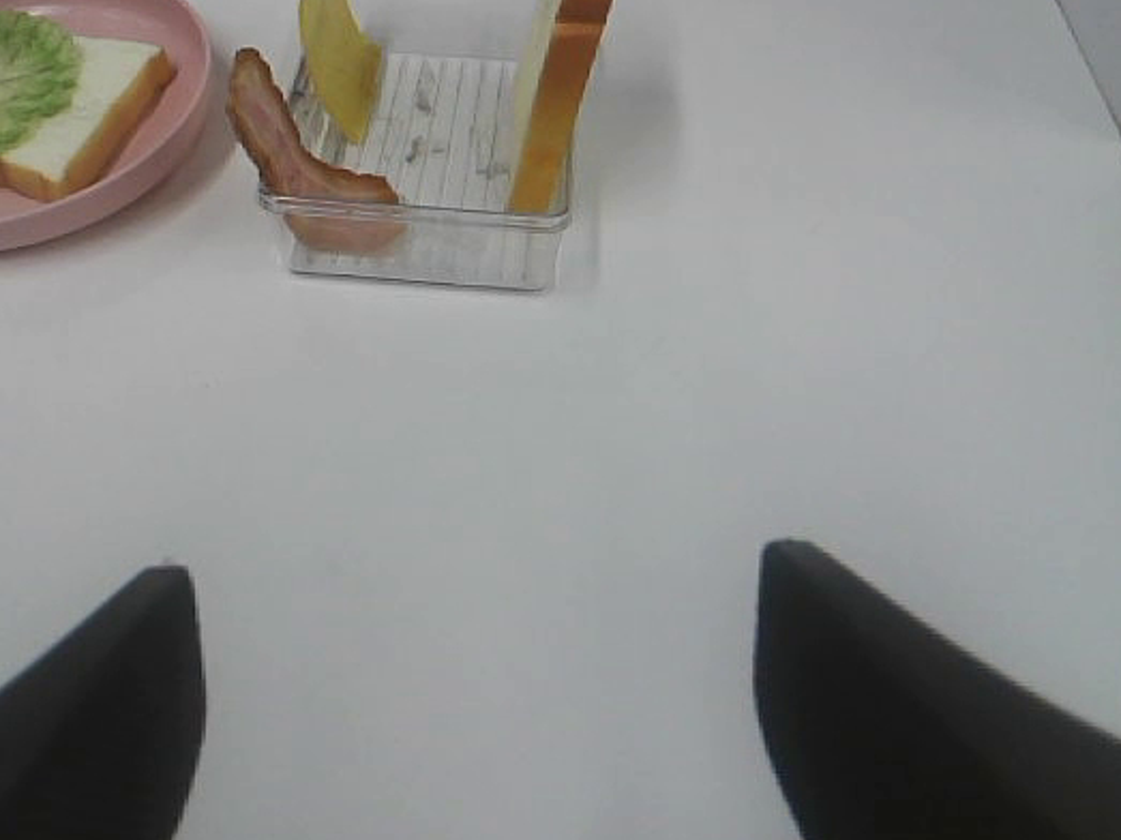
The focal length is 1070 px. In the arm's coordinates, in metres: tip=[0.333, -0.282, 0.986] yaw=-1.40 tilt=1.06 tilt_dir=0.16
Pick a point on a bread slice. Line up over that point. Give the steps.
Bread slice: at (69, 151)
Where the gripper would land: below the image
Error right in the image ≈ -0.169 m
Error up in the image ≈ 0.336 m
Image right, in the arm's axes = (cos(yaw), sin(yaw)) = (cos(-1.40), sin(-1.40)) = (0.170, -0.985)
Image up, in the arm's axes = (-sin(yaw), cos(yaw)) = (0.985, 0.170)
Move = error right × image right + error up × image up = -0.169 × (0.170, -0.985) + 0.336 × (0.985, 0.170) = (0.302, 0.224) m
Target = tip + move = (0.333, -0.282) + (0.302, 0.224) = (0.635, -0.058) m
Distance to move = √(0.302² + 0.224²) = 0.376 m
Lined up before moving (within 0.02 m)? 0.376 ≥ 0.02, so no
